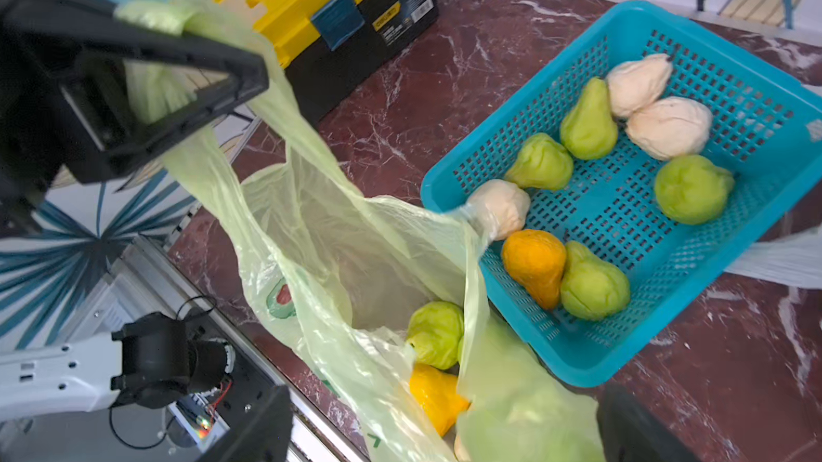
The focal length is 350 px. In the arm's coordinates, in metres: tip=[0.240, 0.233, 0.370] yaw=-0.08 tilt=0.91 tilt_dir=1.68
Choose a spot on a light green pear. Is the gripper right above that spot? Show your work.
Light green pear: at (588, 130)
Going straight down, the gripper lands at: (514, 379)
Error right in the picture ≈ 0.111 m
Error up in the picture ≈ 0.261 m
Picture right, in the arm's axes = (cos(yaw), sin(yaw)) = (cos(-0.08), sin(-0.08)) = (0.997, -0.080)
Picture up, in the arm's axes = (-sin(yaw), cos(yaw)) = (0.080, 0.997)
Move = error right × picture right + error up × picture up = 0.111 × (0.997, -0.080) + 0.261 × (0.080, 0.997) = (0.132, 0.251) m
Target = tip + move = (0.240, 0.233) + (0.132, 0.251) = (0.372, 0.484) m
Distance to move = √(0.132² + 0.251²) = 0.284 m
Lined up (within 0.02 m)? 0.284 ≥ 0.02, so no
